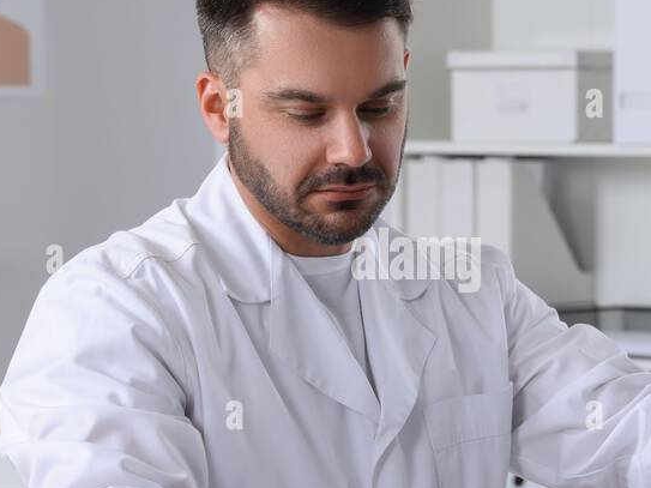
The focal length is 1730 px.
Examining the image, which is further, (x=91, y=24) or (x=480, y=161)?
(x=91, y=24)

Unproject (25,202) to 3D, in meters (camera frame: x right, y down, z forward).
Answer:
(-0.58, -0.08, 3.40)

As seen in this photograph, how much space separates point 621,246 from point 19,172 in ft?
3.83

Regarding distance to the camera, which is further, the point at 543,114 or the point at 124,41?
the point at 124,41

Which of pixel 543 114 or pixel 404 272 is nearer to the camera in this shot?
pixel 404 272

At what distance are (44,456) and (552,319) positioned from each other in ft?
2.18

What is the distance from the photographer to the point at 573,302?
3.12 m

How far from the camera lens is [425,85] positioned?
122 inches

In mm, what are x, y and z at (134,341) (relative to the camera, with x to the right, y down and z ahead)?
(-178, 91, 1627)

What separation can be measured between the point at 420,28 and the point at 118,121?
2.64 feet

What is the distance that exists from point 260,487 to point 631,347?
4.25 ft

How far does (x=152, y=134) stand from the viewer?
3.66 metres

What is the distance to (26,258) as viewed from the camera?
134 inches

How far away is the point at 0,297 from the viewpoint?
336 centimetres

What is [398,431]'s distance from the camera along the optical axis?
175cm

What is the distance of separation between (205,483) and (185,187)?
2127mm

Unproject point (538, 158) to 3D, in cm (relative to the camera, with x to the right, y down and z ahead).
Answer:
(39, -15, 311)

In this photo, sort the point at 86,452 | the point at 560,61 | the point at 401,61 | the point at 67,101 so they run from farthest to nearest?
1. the point at 67,101
2. the point at 560,61
3. the point at 401,61
4. the point at 86,452

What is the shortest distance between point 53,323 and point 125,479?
237 mm

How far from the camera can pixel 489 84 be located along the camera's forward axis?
2.95 metres

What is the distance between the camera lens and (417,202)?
9.84ft

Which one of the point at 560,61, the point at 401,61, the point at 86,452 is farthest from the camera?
the point at 560,61

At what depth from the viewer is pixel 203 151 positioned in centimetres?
374
